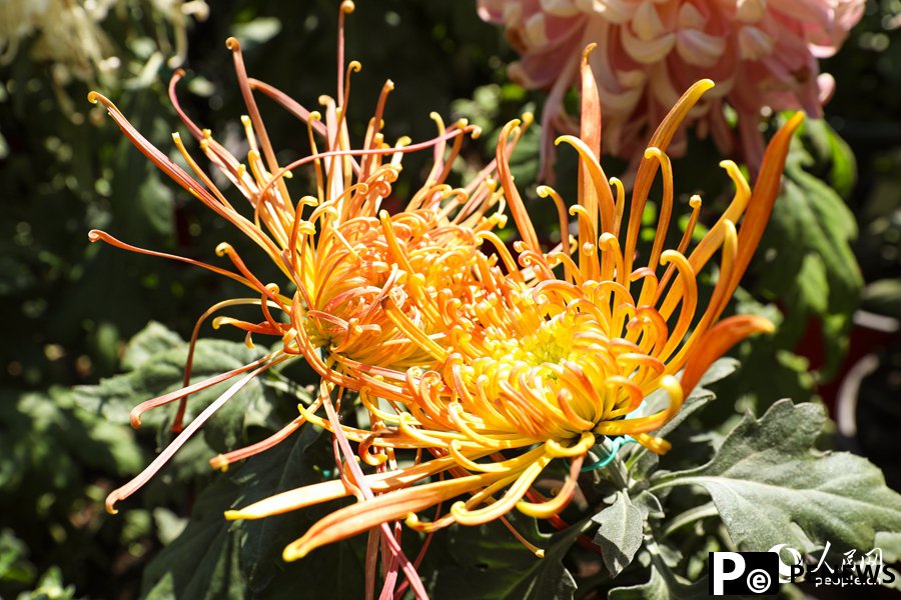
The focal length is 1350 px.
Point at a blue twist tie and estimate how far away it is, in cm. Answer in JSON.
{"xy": [611, 455], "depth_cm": 35.0}
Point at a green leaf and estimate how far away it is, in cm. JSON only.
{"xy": [812, 250], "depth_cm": 50.7}
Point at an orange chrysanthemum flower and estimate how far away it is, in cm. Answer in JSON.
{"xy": [555, 347], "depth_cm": 34.1}
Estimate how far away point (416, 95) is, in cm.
60.7
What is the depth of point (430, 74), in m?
0.624
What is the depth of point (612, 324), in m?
0.331
